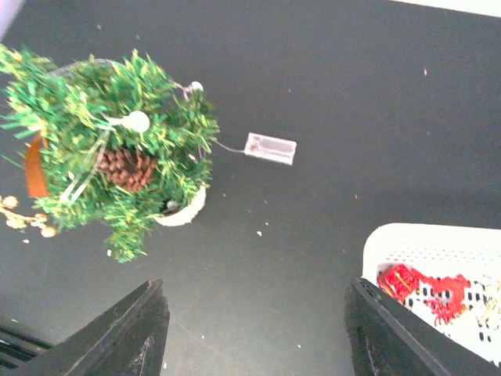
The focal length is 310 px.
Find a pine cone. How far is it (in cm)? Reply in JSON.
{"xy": [129, 168], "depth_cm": 25.6}
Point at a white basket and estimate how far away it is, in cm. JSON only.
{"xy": [441, 251], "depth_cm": 36.8}
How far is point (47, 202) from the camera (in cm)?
23.7
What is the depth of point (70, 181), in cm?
24.0
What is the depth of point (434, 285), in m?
0.401
